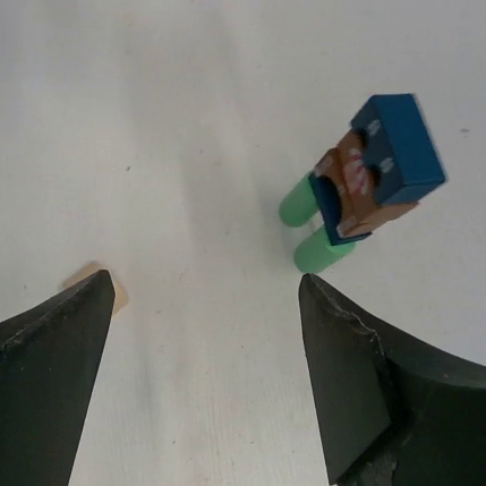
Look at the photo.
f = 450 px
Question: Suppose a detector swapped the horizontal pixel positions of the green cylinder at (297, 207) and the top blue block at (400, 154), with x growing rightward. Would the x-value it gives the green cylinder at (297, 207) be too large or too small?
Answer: too large

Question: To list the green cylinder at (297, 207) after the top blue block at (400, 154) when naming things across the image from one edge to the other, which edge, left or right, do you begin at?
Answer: right

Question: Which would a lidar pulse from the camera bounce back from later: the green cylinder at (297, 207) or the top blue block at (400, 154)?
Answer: the green cylinder

